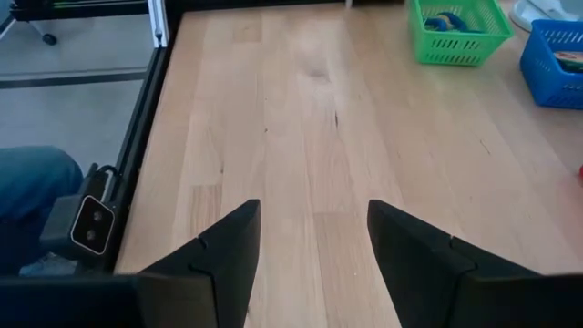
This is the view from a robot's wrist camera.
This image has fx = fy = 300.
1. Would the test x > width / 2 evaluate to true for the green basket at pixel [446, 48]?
yes
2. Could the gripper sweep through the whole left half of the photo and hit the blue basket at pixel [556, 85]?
no
